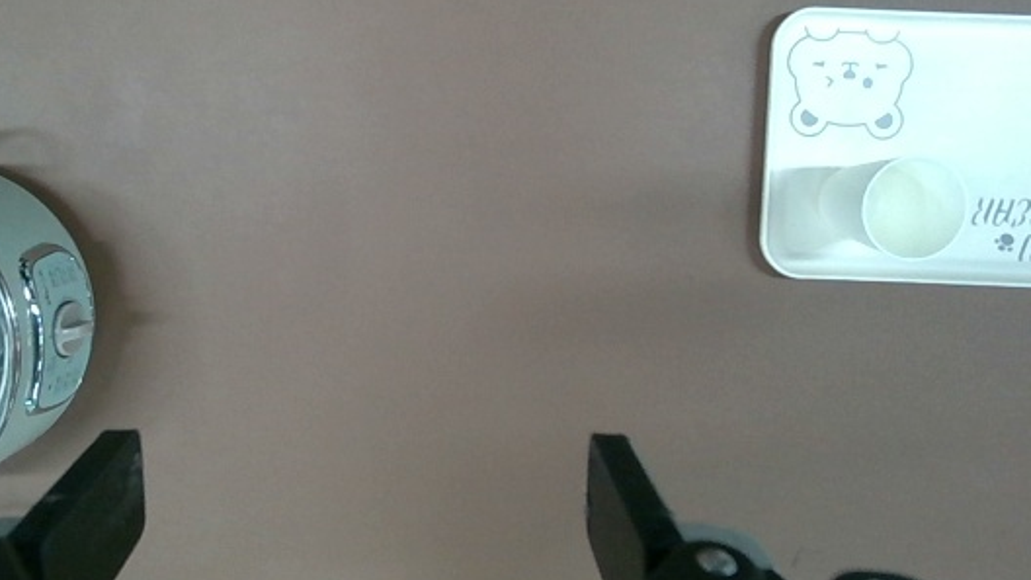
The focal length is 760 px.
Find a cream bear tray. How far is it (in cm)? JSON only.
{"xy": [924, 92], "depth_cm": 61.9}
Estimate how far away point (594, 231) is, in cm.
63.0
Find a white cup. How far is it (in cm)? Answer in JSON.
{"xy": [903, 207], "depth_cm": 54.1}
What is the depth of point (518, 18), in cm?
62.4
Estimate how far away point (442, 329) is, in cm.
63.5
